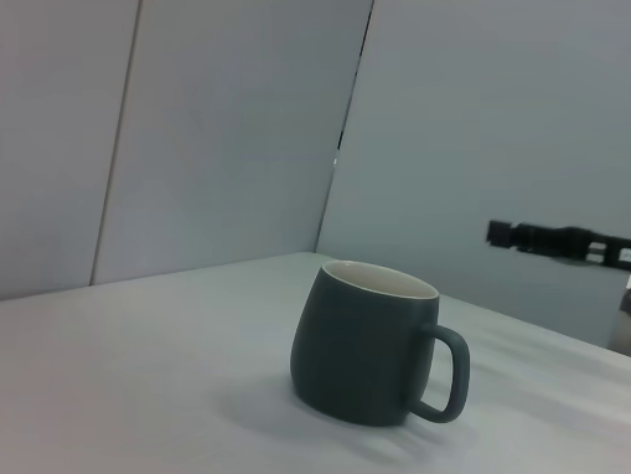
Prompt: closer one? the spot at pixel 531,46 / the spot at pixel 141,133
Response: spot at pixel 141,133

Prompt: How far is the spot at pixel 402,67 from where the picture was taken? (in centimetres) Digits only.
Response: 96

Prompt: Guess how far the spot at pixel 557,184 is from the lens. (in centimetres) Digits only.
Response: 93

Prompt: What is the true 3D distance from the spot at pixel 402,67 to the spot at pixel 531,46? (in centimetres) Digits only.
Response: 15

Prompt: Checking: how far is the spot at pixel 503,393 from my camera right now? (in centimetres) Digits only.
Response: 60

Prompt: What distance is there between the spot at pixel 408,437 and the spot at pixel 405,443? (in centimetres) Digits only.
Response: 1

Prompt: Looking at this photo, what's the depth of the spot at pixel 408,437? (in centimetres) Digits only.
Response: 47

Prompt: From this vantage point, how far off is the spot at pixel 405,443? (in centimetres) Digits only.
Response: 47

